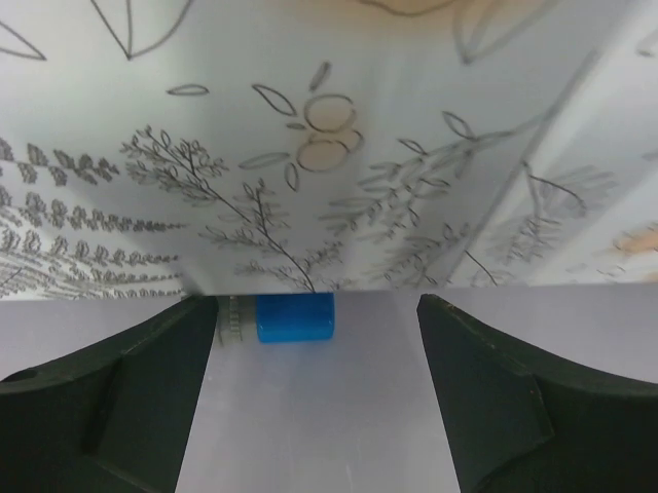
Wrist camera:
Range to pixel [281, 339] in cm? 16.8cm, roughly.
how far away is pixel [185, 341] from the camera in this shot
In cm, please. The camera is 11.6cm from pixel [185, 341].
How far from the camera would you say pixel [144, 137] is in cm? Estimated at 6.7cm.
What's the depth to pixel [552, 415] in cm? Approximately 6.4cm.
